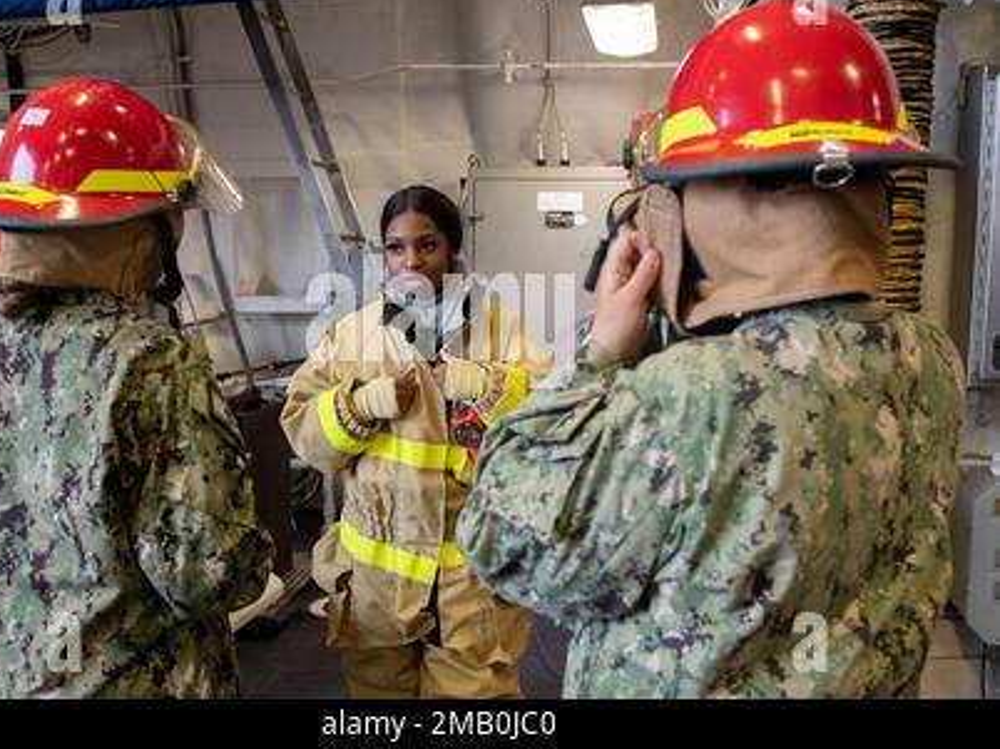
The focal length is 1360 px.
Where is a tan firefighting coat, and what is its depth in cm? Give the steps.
Pixel: (406, 488)
Edge pixels: (379, 299), (414, 640)
Apparent size = √((414 - 379)² + (640 - 299)²) = 343 px
True size ≈ 62.7 cm
Depth = focal length · true size / apparent size = 1360 · 62.7 / 343 = 248.6 cm
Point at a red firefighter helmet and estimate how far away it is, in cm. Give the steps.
Pixel: (787, 100)
Edge pixels: (667, 103), (899, 98)
Apparent size = √((899 - 667)² + (103 - 98)²) = 232 px
True size ≈ 26.9 cm
Depth = focal length · true size / apparent size = 1360 · 26.9 / 232 = 157.7 cm
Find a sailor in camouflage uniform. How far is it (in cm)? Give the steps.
Pixel: (740, 414)
Edge pixels: (690, 693), (799, 6)
Apparent size = √((799 - 690)² + (693 - 6)²) = 696 px
True size ≈ 78.9 cm
Depth = focal length · true size / apparent size = 1360 · 78.9 / 696 = 154.2 cm
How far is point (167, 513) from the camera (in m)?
1.83
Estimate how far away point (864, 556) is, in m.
1.55
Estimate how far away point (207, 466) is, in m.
1.85
